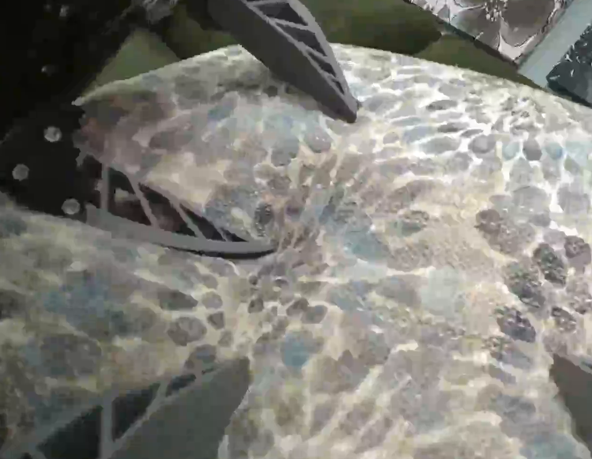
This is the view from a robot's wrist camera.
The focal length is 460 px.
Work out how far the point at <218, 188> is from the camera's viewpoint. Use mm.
178 mm.
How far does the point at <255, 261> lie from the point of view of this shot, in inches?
6.6 in.
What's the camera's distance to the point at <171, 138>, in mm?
186 mm.
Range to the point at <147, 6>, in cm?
17.8 cm.
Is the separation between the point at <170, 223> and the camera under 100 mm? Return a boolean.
False
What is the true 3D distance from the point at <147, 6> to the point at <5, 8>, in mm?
51 mm.
